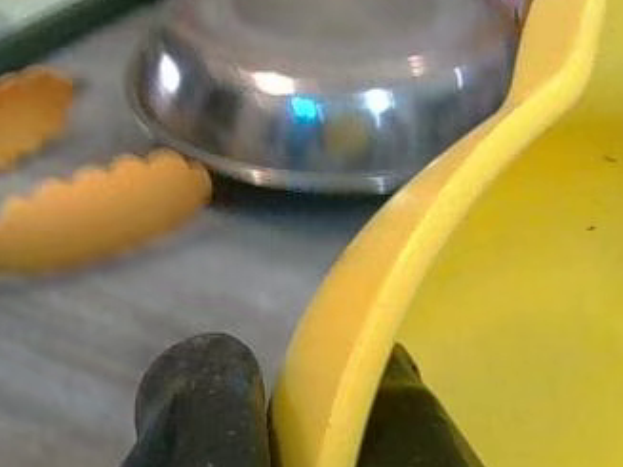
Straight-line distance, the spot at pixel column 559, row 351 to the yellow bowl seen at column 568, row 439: 1.5 centimeters.
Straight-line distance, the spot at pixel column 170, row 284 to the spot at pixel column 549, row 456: 16.6 centimeters.
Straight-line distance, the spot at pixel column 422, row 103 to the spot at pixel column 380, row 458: 24.2 centimeters.
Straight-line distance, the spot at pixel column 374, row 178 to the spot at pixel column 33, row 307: 13.0 centimeters.
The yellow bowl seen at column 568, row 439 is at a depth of 13.3 centimeters.
